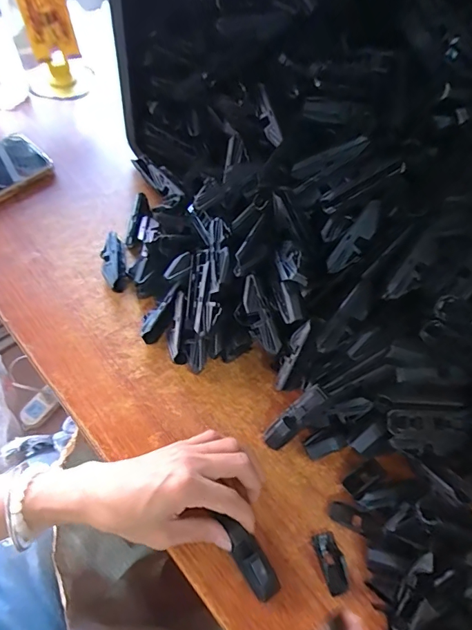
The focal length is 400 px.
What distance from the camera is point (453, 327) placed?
0.337 m

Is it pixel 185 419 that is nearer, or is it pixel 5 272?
pixel 185 419

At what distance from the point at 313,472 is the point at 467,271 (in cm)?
22.1

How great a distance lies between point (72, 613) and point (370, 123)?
0.574m

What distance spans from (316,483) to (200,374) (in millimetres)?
144

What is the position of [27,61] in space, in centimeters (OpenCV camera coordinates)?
(-32.6, -39.5, 62.6)

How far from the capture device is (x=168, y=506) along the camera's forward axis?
284 mm

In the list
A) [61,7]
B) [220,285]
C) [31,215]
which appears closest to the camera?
[220,285]

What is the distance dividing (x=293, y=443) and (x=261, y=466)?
0.037m

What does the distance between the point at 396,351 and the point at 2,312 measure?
37.6 centimetres

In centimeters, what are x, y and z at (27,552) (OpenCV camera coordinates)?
(-20.3, 23.0, 39.0)

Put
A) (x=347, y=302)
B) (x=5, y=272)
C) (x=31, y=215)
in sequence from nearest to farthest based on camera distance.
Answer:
(x=347, y=302), (x=5, y=272), (x=31, y=215)

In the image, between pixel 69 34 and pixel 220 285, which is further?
pixel 69 34

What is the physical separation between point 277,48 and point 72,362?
1.203 ft

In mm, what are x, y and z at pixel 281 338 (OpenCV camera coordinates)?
(39, 20, 348)

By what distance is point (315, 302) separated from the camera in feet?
1.204

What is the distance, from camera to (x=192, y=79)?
17.01 inches

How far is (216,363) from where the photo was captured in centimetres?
39.7

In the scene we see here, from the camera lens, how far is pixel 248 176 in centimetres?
39.0

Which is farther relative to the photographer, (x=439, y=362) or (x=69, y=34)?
(x=69, y=34)

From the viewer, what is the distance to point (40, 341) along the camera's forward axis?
1.288ft

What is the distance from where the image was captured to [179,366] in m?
0.392

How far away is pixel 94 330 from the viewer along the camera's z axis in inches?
15.87
